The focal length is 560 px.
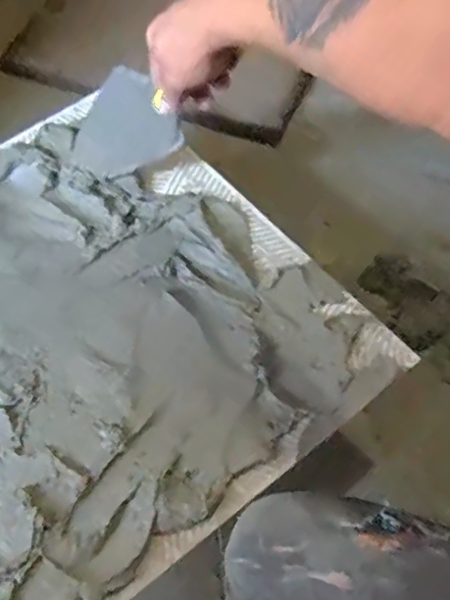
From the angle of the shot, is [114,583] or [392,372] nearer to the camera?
[114,583]

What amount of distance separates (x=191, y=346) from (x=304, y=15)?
342 millimetres

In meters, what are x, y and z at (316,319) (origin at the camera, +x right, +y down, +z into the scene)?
(0.107, 0.028, 0.693)

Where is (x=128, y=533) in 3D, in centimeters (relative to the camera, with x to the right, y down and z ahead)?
(-9.7, 23.8, 52.9)

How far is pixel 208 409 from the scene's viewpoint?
60.9 cm

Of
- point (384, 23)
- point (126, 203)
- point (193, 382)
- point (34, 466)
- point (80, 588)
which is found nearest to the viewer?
point (384, 23)

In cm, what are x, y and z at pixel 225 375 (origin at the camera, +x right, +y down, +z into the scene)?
(-0.1, 8.9, 62.8)

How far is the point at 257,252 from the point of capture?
74.4 cm

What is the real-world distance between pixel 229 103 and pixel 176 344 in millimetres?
603

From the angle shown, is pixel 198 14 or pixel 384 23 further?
pixel 198 14

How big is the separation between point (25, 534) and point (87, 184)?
1.479ft

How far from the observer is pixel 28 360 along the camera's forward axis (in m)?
0.623

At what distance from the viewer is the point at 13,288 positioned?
2.188ft

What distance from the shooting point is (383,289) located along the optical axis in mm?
917

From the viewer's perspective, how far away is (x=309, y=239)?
1.142 metres

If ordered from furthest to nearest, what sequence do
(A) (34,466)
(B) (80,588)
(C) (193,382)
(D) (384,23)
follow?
(C) (193,382) > (A) (34,466) > (B) (80,588) > (D) (384,23)

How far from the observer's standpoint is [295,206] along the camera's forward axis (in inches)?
44.85

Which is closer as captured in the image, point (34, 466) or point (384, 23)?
point (384, 23)

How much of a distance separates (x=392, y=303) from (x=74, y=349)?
51.9 cm

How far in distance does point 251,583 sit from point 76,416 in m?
0.257

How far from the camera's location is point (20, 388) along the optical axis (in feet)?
1.966

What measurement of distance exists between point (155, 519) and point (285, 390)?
20.6 cm

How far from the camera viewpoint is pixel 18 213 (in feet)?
2.368
